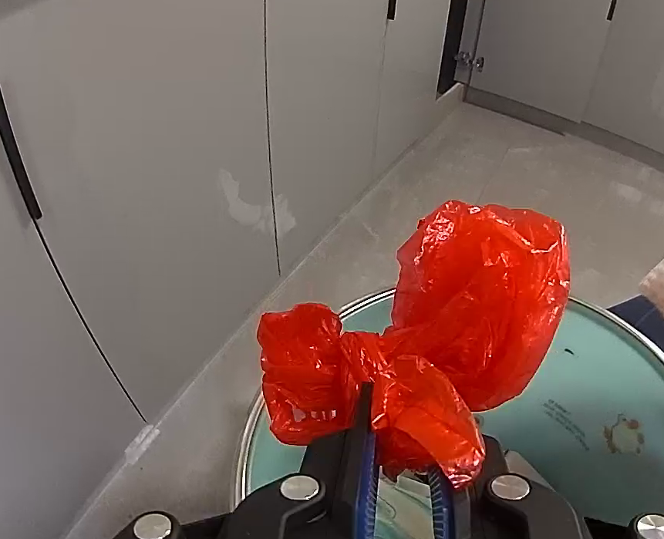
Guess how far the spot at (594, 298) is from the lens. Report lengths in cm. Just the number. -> 106.5
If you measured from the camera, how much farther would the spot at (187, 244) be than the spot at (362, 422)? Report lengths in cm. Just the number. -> 57.3
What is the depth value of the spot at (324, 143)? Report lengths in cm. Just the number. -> 90.9
